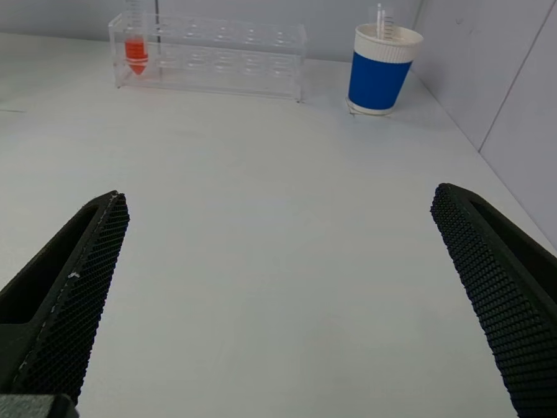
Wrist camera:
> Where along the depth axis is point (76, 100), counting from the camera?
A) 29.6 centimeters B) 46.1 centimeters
B
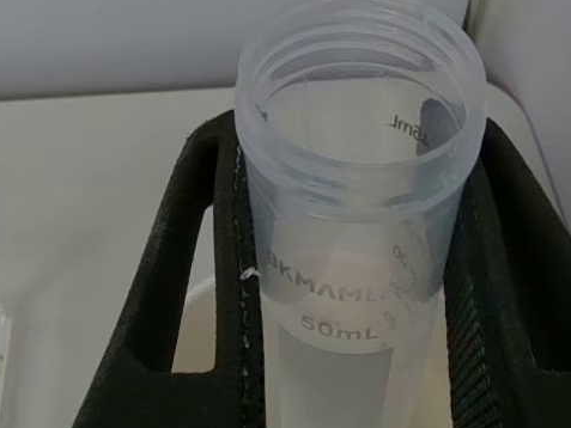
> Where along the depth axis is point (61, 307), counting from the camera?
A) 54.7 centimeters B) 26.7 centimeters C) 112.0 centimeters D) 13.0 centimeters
B
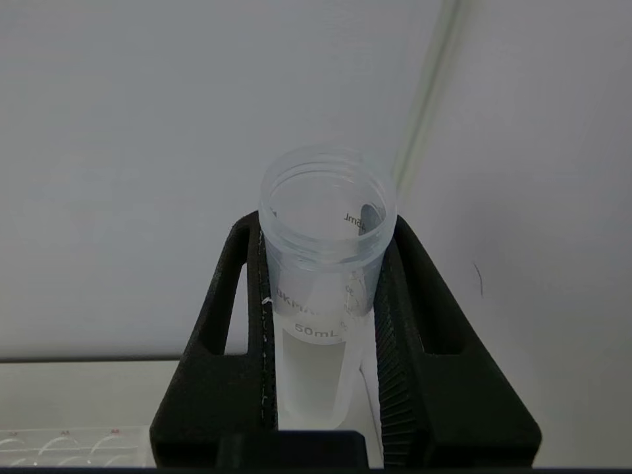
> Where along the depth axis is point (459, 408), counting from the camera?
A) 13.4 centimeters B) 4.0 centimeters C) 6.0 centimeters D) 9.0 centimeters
D
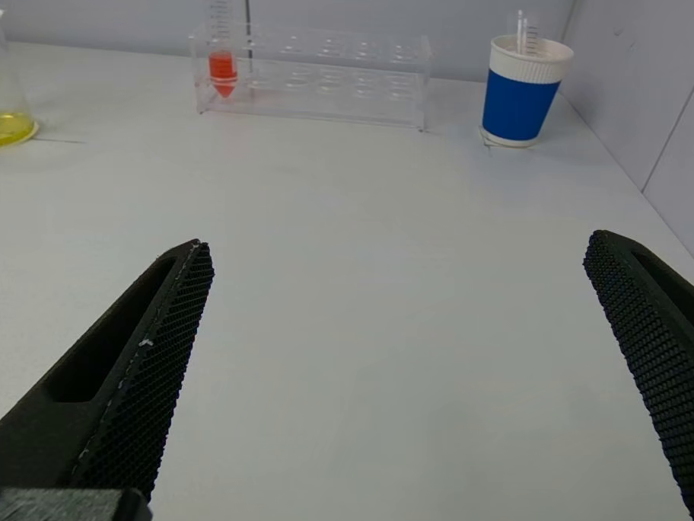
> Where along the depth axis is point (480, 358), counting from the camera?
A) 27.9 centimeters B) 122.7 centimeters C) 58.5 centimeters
A
